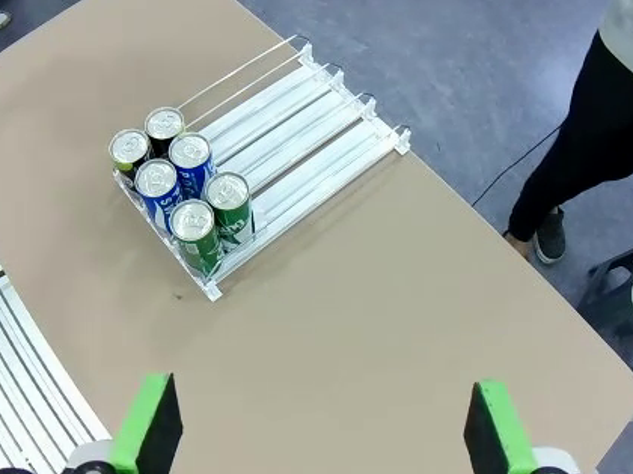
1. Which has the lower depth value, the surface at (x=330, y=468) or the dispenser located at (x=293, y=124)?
surface at (x=330, y=468)
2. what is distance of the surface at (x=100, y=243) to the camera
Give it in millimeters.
737
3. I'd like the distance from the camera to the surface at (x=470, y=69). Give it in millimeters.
2047
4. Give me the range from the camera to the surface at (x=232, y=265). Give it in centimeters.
72.5
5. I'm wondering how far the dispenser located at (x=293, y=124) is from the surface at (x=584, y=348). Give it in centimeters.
55.3
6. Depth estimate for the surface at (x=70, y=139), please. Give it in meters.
0.803
